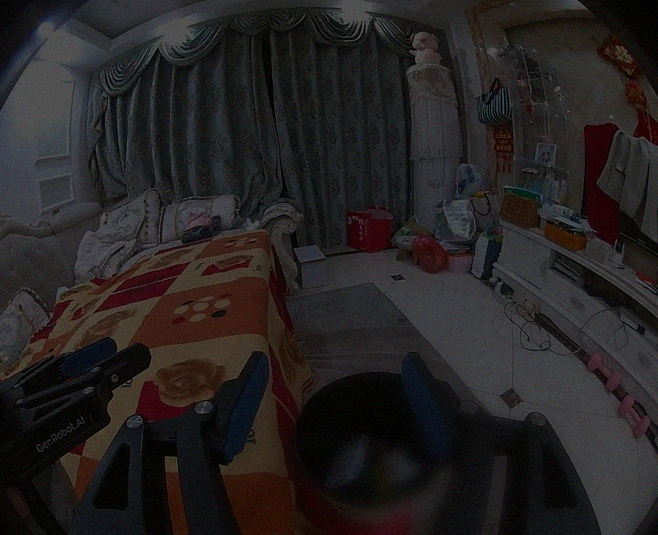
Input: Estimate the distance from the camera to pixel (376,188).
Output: Pixel (376,188) has a depth from the camera of 2.27 metres.
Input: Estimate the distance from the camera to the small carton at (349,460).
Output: The distance from the camera to the small carton at (349,460) is 0.34 metres.
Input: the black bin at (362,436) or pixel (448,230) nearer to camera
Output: Depth-wise, of the black bin at (362,436) and pixel (448,230), the nearer is the black bin at (362,436).
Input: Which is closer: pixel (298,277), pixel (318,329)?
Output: When pixel (298,277) and pixel (318,329) are compared by distance to the camera, the closer is pixel (318,329).
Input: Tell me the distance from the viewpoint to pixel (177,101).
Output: Along the camera's viewing axis, pixel (177,101) is 1.37 metres out.
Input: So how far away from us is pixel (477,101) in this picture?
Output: Pixel (477,101) appears at a camera distance of 1.35 metres.
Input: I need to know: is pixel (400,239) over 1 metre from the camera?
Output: Yes.
